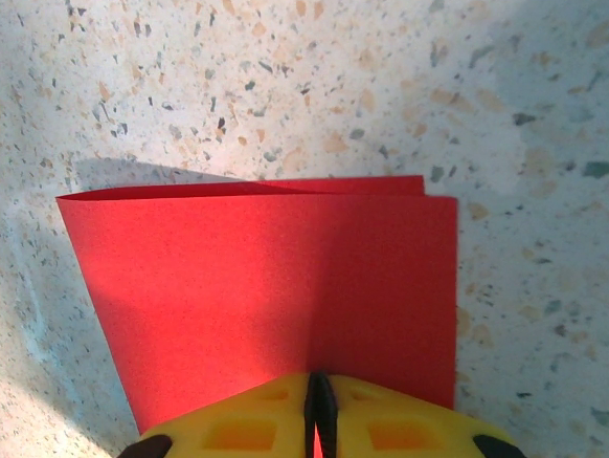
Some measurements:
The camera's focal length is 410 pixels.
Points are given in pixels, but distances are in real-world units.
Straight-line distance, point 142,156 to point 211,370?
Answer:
5.7 cm
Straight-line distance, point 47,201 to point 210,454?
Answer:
10.6 cm
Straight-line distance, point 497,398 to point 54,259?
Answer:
13.7 cm
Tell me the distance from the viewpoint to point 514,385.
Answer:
6.8 cm
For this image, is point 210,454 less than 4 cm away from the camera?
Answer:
No
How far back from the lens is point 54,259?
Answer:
13.8 cm
